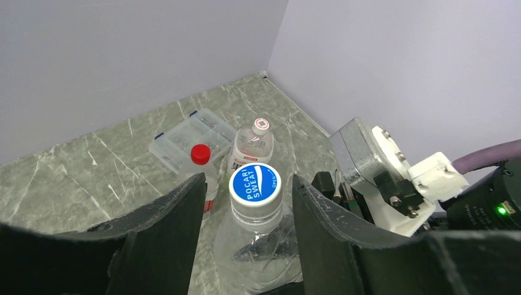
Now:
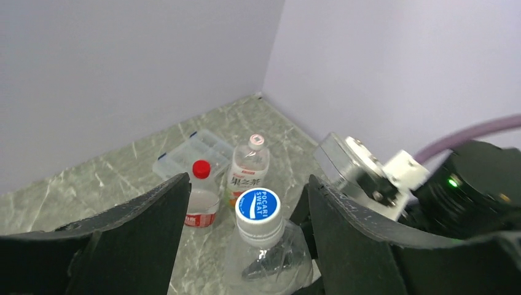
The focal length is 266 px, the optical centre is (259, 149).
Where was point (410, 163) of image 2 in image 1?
moved
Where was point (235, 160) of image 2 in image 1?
[237, 144]
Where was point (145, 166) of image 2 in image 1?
[141, 145]
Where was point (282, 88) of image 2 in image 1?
[289, 68]
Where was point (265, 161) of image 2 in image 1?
[268, 148]
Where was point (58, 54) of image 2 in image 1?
[42, 17]
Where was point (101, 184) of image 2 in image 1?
[94, 163]
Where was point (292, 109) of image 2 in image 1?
[298, 90]
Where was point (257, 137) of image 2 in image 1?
[262, 122]
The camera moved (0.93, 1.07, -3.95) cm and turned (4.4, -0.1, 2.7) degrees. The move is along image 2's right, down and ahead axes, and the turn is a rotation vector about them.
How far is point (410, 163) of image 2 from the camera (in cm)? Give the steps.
In image 1: it moved, so can't triangulate
Depth ≈ 15.5 cm
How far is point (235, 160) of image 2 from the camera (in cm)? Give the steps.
In image 1: (237, 144)
Lens distortion: small
Corrected for the turn = (237, 144) rotated by (-4.4, 0.1, -2.7) degrees = (238, 165)
Disparity in y = 165 − 160 = 5 px, too small to triangulate
Depth ≈ 57.1 cm
